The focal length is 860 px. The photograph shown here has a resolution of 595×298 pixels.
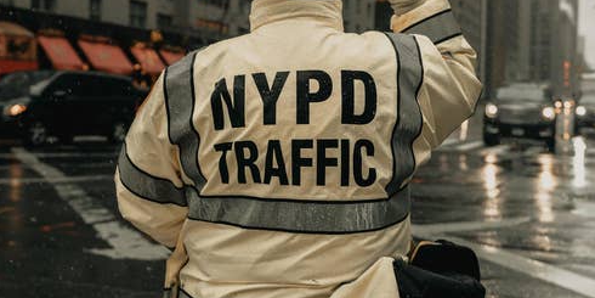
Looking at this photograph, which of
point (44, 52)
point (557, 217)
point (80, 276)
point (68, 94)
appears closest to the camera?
point (80, 276)

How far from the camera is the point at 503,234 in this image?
8.63 meters

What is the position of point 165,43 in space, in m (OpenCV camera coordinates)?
(-7.21, -5.78, 47.18)

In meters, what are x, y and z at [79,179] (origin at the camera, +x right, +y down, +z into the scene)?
(-3.38, 0.47, 13.35)

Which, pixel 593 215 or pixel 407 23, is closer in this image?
pixel 407 23

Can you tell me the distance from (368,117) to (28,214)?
8.05 m

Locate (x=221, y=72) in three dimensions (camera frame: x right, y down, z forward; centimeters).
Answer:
(-18, -18, 206)

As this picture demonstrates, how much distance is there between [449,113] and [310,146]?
1.40 feet

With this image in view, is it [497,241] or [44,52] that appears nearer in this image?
[497,241]

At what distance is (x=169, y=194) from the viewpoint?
220 cm

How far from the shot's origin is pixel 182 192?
2.21 meters

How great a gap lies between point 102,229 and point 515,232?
4124 mm

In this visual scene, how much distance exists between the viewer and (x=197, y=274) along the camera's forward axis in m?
2.10

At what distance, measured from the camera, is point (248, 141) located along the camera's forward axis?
2.01 metres

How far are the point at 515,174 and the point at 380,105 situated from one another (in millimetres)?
14169

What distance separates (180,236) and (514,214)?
332 inches

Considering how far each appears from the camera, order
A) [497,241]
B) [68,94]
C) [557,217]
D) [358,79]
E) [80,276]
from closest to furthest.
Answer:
[358,79] < [80,276] < [497,241] < [557,217] < [68,94]

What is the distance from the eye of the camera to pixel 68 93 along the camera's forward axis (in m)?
20.8

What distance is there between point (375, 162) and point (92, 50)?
130ft

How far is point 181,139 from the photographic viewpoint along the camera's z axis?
2103mm

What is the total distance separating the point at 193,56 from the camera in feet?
6.99

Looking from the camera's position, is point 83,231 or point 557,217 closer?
point 83,231

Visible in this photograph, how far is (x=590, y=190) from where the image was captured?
13.0 meters
